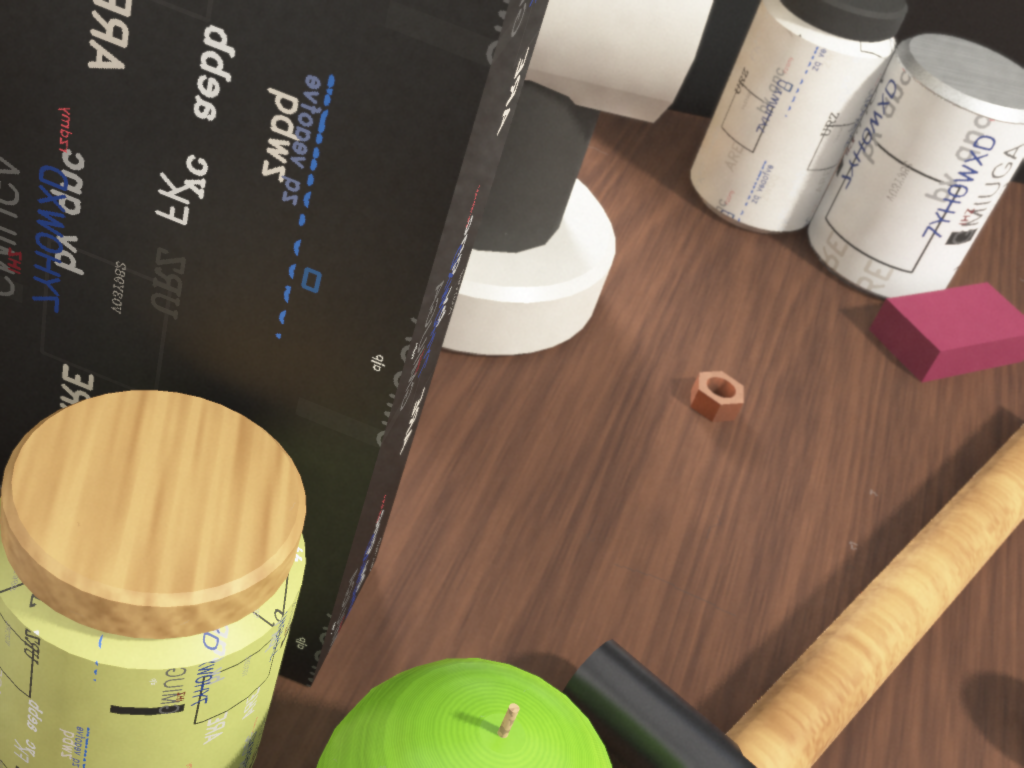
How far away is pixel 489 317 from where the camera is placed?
52.8 cm

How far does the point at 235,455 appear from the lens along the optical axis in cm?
32.7

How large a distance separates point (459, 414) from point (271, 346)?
188 millimetres

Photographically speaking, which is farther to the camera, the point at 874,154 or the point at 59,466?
the point at 874,154

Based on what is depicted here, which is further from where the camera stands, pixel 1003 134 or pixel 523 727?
pixel 1003 134

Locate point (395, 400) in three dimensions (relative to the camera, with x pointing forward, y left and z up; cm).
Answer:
(33.4, 2.9, -0.4)

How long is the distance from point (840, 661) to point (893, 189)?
0.271 m

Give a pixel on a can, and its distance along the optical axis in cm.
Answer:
[922,168], 61.5 cm

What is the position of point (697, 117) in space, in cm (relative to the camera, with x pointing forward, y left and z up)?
(75.8, -10.3, 14.8)

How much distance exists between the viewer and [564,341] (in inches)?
22.34

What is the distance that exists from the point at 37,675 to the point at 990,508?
358 mm

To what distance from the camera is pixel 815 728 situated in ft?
1.358

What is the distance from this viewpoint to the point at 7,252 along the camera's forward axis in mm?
337

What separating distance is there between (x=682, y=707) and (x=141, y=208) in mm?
211

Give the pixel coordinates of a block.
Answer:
[951, 331]

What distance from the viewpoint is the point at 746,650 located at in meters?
0.463

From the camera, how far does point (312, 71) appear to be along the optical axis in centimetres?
28.5

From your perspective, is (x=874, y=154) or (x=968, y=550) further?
(x=874, y=154)

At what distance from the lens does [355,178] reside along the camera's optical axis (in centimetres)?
29.8
